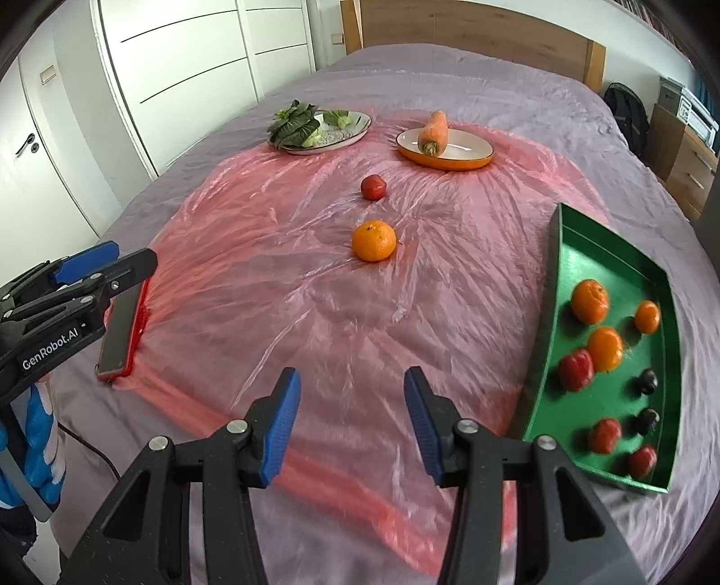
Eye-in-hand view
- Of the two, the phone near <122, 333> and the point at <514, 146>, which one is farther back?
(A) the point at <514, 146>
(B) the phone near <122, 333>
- A
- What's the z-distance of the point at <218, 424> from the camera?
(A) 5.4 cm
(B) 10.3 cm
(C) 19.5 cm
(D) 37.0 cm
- C
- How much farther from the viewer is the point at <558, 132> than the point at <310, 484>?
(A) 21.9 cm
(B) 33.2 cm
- B
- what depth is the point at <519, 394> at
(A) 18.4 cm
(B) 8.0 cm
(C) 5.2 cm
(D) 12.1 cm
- A
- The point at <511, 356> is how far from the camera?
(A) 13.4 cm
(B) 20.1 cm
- B
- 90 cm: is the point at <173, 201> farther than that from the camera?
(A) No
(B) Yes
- A
